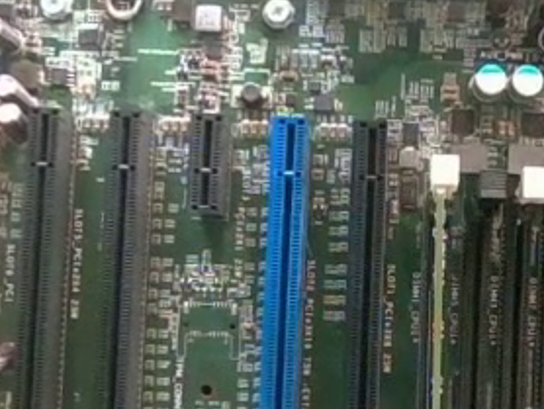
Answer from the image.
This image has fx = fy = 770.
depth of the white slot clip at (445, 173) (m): 0.181
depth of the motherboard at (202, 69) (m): 0.211
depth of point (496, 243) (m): 0.192
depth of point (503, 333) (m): 0.190
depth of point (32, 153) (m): 0.205
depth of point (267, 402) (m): 0.191
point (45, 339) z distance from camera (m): 0.200
